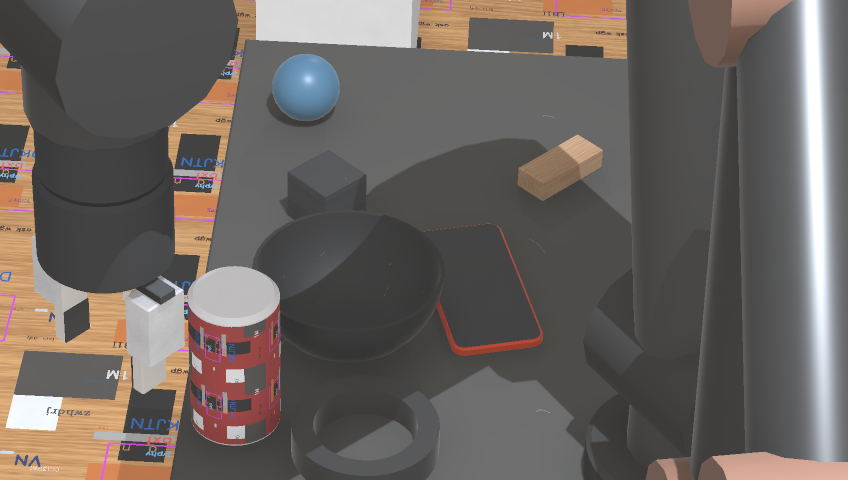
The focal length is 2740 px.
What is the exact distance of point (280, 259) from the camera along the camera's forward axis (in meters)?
2.112

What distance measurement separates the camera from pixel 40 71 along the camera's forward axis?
1395 mm

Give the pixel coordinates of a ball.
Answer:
(305, 87)

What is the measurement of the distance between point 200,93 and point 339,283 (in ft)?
2.325

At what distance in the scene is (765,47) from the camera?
1.476 m

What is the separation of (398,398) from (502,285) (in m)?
0.173

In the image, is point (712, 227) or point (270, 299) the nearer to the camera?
point (712, 227)

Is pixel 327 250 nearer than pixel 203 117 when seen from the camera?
Yes

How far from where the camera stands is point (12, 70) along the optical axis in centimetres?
392.1

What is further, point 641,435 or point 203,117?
point 203,117

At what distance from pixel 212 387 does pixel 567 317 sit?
312 mm

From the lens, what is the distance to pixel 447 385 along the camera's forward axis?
206.3cm

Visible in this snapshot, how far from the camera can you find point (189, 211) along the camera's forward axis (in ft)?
12.065

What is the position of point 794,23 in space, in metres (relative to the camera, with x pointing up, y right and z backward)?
(0.116, 0.199, -1.472)

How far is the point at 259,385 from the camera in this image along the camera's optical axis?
6.465 ft

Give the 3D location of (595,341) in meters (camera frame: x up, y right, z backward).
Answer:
(-0.071, 0.120, -1.924)

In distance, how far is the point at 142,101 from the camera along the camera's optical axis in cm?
141.8

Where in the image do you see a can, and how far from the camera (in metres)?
(234,355), 1.945 metres

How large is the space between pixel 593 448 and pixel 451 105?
476 mm
